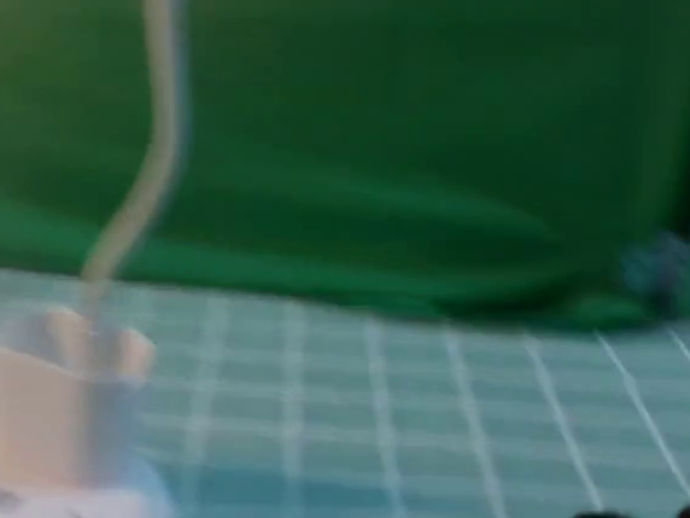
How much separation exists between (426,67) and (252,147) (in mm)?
112

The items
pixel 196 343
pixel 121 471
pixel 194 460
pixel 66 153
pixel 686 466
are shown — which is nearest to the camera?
pixel 121 471

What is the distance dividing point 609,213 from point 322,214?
0.562 feet

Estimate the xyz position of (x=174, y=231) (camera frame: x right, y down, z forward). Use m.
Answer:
(-0.105, -0.017, 0.671)

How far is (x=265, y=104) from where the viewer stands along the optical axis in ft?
2.126

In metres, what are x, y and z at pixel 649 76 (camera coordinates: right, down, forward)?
(0.172, -0.103, 0.645)

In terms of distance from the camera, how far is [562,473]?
537 millimetres

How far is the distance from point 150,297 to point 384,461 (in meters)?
0.203

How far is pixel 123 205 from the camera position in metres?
0.669

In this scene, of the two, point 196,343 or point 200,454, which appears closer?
point 200,454

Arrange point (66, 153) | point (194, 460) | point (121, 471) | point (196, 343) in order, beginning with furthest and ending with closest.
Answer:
point (66, 153)
point (196, 343)
point (194, 460)
point (121, 471)

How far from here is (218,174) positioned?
659 millimetres

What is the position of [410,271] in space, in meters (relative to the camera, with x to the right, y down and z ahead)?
(0.040, 0.008, 0.682)

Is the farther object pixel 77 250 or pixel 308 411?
pixel 77 250

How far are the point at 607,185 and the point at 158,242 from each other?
272mm

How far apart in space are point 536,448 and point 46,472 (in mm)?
249

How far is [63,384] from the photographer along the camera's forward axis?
0.413 metres

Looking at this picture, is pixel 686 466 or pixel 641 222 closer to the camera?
pixel 686 466

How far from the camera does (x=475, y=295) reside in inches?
26.85

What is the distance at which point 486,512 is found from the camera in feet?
1.645

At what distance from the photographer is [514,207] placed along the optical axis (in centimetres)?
67.0

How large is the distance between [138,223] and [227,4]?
25.6 centimetres

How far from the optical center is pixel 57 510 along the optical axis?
416 mm
